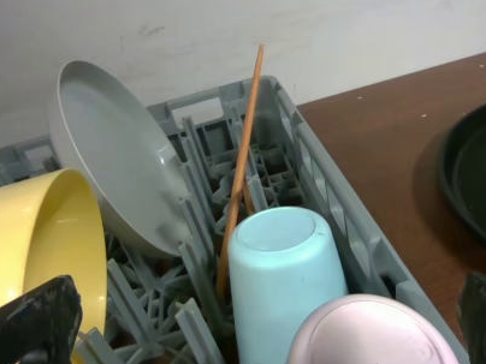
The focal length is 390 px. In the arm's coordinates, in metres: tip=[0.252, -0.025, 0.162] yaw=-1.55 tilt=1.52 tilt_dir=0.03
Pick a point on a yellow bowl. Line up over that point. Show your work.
Yellow bowl: pixel (18, 236)
Going straight down, the gripper lands: below the image
Gap right in the image ~ -0.112 m
Gap up in the image ~ 0.061 m
Image right, in the arm's axes = (cos(yaw), sin(yaw)) = (cos(-1.55), sin(-1.55)) = (0.021, -1.000)
Image up, in the arm's axes = (-sin(yaw), cos(yaw)) = (1.000, 0.021)
Move = gap right * image right + gap up * image up = -0.112 * (0.021, -1.000) + 0.061 * (1.000, 0.021) = (0.059, 0.113) m
New position = tip + move = (0.252, -0.025) + (0.059, 0.113) = (0.311, 0.088) m
Length of the move = sqrt(0.059**2 + 0.113**2) = 0.127 m
Already lined up (within 0.02 m)? 0.127 >= 0.02, so no
